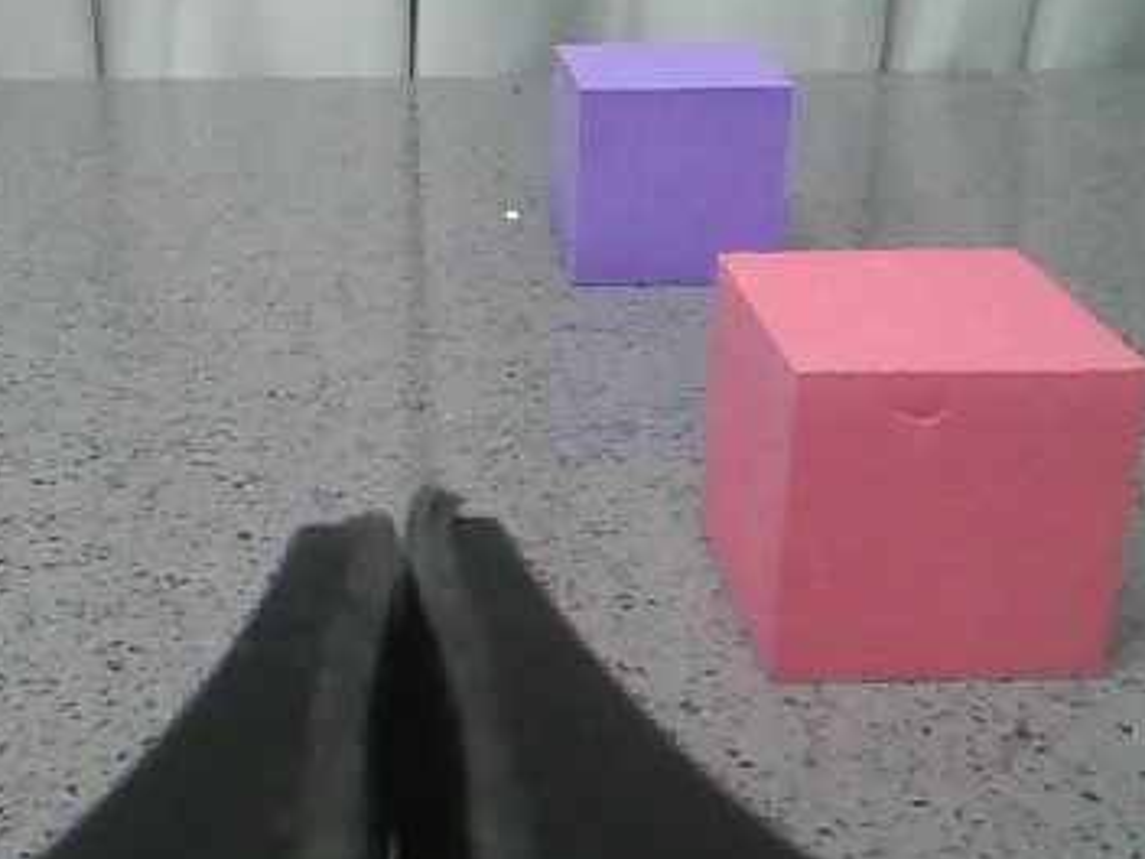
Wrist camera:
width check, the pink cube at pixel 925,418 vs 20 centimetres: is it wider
no
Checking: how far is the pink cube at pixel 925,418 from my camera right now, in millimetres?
Approximately 266 millimetres.
